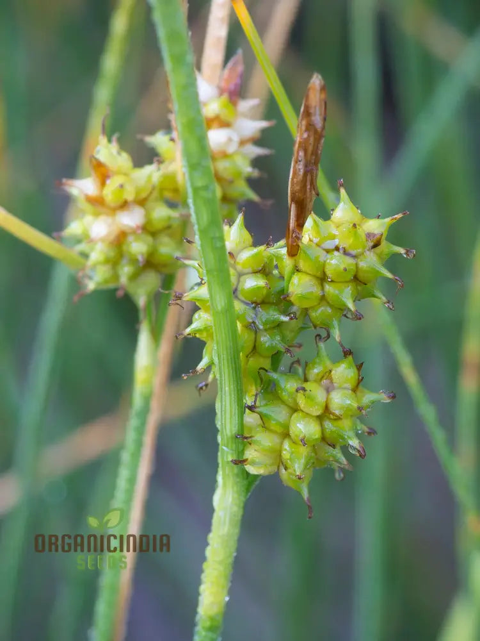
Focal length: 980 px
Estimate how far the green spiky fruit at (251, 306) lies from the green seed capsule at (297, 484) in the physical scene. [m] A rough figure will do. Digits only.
0.01
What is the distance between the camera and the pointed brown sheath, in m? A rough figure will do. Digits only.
0.05
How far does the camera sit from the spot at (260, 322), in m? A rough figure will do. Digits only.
0.05
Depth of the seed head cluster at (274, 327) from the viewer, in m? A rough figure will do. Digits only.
0.05
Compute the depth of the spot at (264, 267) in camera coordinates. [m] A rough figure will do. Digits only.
0.05
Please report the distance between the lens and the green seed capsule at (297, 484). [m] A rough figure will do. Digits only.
0.05
